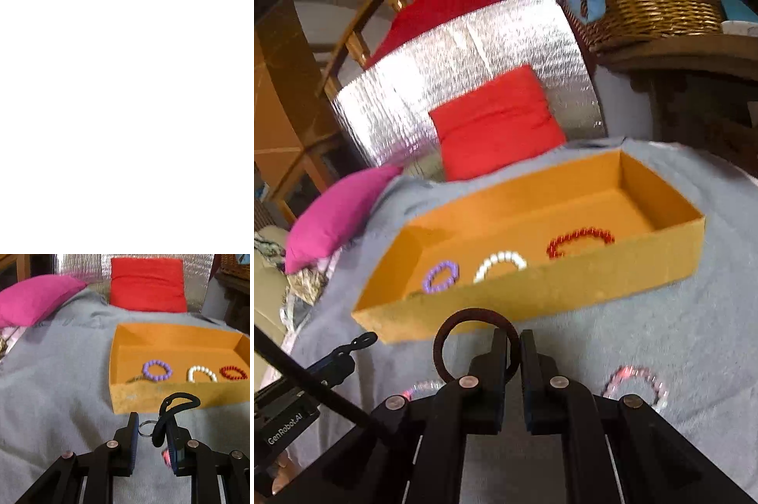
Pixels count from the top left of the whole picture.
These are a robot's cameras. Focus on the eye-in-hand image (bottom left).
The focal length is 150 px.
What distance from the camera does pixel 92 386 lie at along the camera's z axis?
264 millimetres

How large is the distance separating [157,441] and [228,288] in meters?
1.112

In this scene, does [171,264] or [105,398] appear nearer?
[105,398]

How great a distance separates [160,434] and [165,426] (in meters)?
0.011

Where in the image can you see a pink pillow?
(30, 300)

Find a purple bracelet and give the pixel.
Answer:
(157, 370)

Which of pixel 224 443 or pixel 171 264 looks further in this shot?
pixel 171 264

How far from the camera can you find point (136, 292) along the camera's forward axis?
2.054 ft

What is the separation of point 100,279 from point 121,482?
95.1cm

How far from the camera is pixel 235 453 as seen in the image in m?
0.054

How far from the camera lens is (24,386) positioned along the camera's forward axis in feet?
0.881

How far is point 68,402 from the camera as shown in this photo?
0.787 feet

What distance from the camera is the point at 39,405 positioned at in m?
0.235

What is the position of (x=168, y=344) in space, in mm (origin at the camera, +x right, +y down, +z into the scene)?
(107, -88, 348)

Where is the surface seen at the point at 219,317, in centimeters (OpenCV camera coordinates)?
(69.3, -47.2, 86.9)

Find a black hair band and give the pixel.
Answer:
[180, 400]

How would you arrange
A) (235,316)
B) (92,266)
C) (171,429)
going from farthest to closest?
(235,316) → (92,266) → (171,429)

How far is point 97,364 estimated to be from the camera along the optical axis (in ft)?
1.020

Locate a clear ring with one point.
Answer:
[145, 428]

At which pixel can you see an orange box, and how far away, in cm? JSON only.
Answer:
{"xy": [214, 394], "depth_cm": 18.9}

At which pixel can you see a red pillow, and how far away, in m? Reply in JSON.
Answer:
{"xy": [148, 286], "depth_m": 0.623}

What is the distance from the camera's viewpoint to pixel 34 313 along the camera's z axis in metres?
0.301

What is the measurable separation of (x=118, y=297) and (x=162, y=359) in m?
0.487
